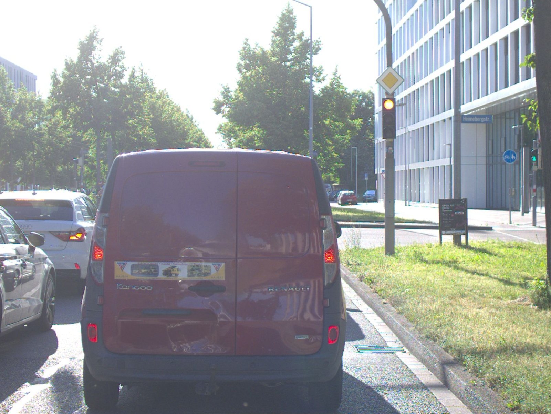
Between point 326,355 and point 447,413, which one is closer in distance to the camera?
point 326,355

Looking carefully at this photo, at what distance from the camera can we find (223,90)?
70.0m

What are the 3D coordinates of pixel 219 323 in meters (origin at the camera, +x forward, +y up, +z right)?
(7.48, -0.73, -0.36)

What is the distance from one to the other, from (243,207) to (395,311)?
6770 millimetres

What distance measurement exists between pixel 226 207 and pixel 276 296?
642mm

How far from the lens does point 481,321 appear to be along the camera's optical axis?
12241 mm

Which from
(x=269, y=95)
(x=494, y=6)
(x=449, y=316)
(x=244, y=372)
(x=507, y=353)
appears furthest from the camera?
(x=494, y=6)

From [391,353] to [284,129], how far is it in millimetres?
54609

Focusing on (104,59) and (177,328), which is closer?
(177,328)

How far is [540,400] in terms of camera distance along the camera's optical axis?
778cm

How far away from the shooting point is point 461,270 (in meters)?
19.4

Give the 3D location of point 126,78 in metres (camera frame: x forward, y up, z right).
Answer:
(67.79, 7.34, -8.55)

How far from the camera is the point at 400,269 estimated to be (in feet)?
63.2

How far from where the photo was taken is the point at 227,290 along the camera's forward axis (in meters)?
7.49

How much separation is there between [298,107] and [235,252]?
5952cm

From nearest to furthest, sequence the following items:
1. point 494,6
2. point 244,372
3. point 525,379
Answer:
point 244,372
point 525,379
point 494,6

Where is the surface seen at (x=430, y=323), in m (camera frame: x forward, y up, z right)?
(12.20, -1.19, 1.61)

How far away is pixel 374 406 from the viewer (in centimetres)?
854

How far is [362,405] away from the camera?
851 cm

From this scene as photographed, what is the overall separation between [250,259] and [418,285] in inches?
373

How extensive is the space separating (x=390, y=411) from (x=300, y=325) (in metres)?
1.29

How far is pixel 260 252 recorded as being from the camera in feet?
24.6

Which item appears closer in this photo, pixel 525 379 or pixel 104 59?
pixel 525 379
